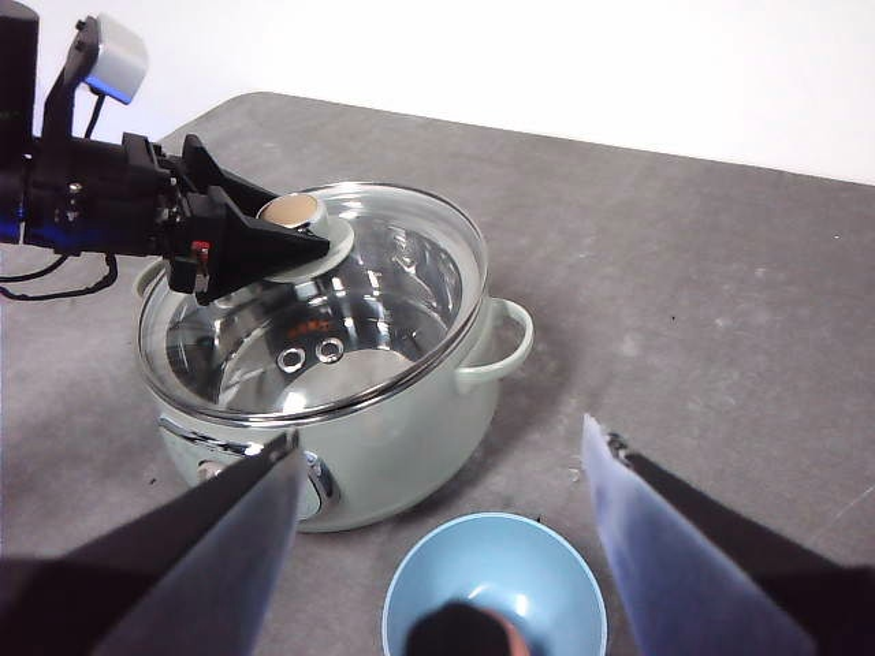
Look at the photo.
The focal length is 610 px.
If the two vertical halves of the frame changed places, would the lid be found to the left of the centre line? no
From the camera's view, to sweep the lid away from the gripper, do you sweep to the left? yes
